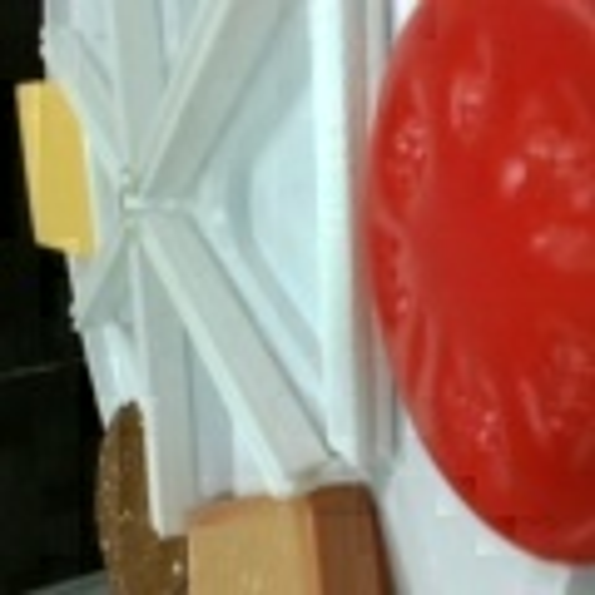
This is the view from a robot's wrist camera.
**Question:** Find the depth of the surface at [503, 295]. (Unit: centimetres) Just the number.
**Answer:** 8

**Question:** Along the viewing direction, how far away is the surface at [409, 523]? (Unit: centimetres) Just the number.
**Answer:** 13

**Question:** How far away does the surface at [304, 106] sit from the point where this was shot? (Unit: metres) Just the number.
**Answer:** 0.14

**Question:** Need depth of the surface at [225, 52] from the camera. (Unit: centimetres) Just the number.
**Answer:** 13

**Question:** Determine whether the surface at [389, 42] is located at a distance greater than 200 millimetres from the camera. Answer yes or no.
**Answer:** No

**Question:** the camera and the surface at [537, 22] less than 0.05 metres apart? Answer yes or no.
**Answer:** No

